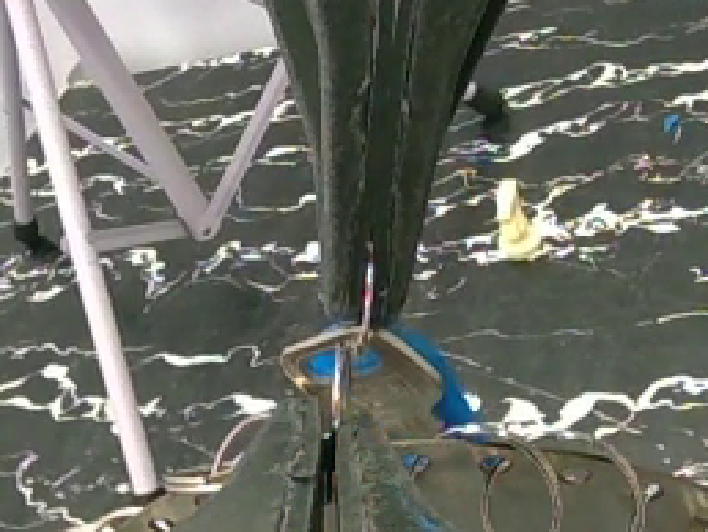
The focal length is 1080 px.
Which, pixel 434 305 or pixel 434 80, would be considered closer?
pixel 434 80

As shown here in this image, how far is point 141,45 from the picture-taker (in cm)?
99.7

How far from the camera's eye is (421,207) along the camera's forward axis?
6.03 inches

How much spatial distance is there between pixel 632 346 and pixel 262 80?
17.39 inches

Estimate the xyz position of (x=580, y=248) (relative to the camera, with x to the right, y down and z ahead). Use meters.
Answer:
(0.125, -0.010, 0.598)

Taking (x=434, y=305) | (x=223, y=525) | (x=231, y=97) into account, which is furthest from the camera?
(x=231, y=97)

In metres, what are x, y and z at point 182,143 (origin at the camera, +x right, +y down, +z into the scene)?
(-0.134, -0.095, 0.844)

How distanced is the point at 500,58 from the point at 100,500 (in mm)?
410

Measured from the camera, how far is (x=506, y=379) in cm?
54.8

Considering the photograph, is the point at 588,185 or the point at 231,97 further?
the point at 231,97

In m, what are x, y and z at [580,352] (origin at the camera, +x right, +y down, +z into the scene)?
(0.114, 0.044, 0.543)

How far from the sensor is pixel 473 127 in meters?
0.72

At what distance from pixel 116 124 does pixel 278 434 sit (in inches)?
32.24

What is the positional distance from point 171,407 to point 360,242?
490 millimetres

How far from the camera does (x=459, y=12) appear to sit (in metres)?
0.14

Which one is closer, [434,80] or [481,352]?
[434,80]

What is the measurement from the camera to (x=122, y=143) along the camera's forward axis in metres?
0.88

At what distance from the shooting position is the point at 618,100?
2.243ft

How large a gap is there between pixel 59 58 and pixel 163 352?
0.46m

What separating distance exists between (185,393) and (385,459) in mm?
525

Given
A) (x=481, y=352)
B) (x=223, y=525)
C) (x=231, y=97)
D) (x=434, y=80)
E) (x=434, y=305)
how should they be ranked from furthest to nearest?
(x=231, y=97) > (x=434, y=305) > (x=481, y=352) > (x=434, y=80) > (x=223, y=525)

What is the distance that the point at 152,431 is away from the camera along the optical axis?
0.62 meters

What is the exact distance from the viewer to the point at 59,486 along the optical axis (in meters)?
0.61
